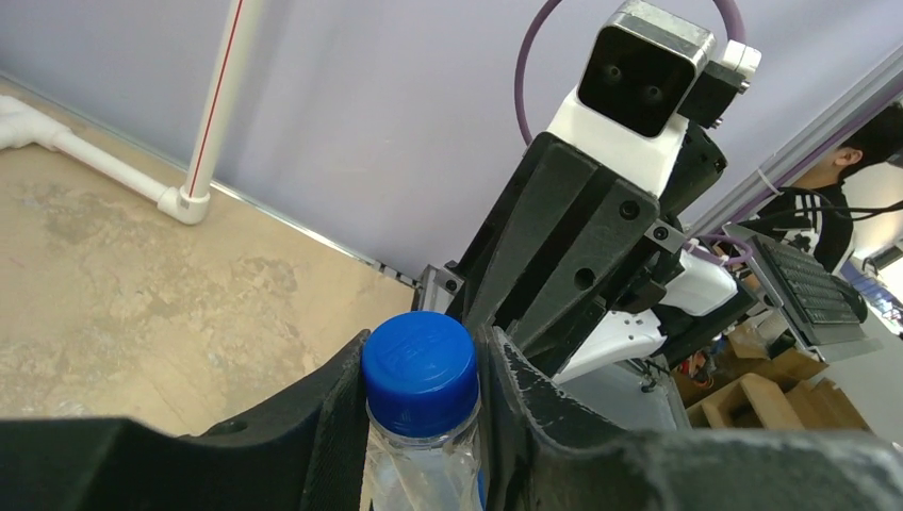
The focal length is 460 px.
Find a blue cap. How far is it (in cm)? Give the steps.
Location: (419, 361)
Endpoints: (414, 312), (426, 436)
Span in pixels = sqrt((426 - 414)^2 + (436 - 312)^2) = 125 px
Actual span ≈ 3.3 cm
Distance = focal length * actual span / span in pixels = 460 * 3.3 / 125 = 12.1 cm
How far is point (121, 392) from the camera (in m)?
0.416
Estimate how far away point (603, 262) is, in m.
0.182
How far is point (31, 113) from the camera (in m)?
0.525
